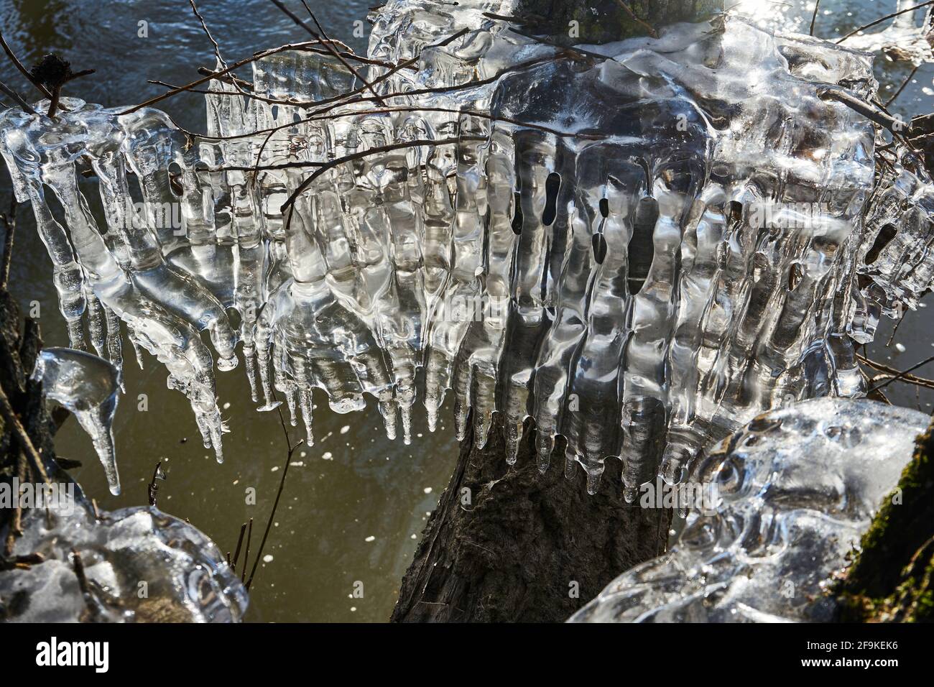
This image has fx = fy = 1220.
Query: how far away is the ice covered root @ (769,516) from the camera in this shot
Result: around 86.7 cm
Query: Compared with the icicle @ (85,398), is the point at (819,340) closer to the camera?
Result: no
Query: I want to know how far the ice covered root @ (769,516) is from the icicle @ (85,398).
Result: around 53.6 cm
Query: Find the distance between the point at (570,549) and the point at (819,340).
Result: around 35.2 cm
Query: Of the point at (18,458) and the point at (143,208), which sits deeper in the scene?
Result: the point at (143,208)
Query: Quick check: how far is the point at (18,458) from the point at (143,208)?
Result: around 39.6 cm
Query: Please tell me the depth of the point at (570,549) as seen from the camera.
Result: around 131.4 cm
